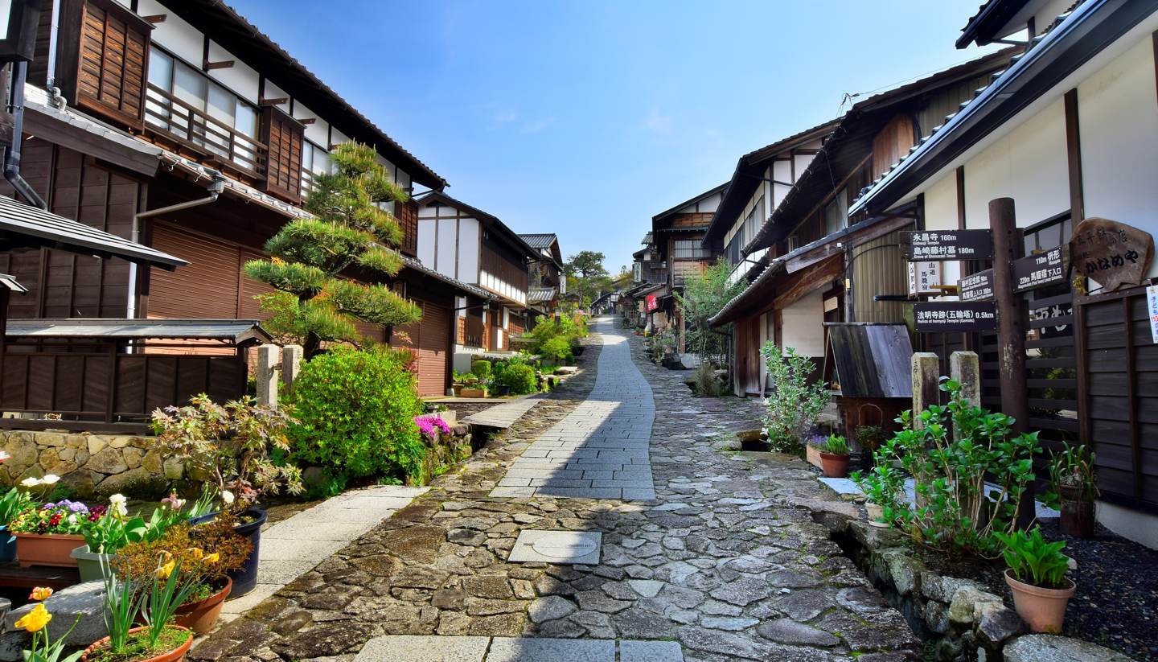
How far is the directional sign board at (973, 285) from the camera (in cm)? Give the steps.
Edges: (958, 284), (993, 284)
Physical size ≈ 30.2 cm
Size in the image = 993 - 958 = 35 px
Focal length ≈ 540 px
Depth = focal length * physical size / size in the image = 540 * 30.2 / 35 = 465.9 cm
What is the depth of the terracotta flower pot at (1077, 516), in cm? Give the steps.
Edges: (1077, 487), (1077, 538)
Physical size ≈ 38.5 cm
Size in the image = 538 - 487 = 51 px
Depth = focal length * physical size / size in the image = 540 * 38.5 / 51 = 407.6 cm
